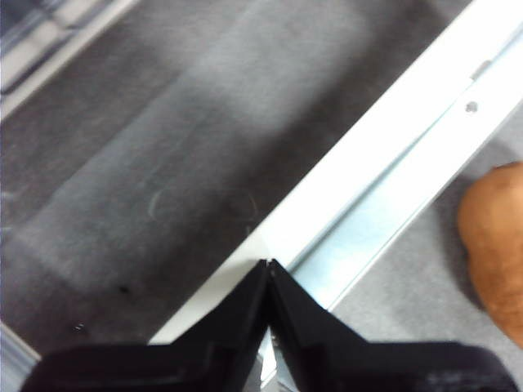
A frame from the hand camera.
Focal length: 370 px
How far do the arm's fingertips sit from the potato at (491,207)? Around 0.111 meters.
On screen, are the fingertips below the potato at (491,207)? Yes.
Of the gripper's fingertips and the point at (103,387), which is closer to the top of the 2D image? The gripper's fingertips.
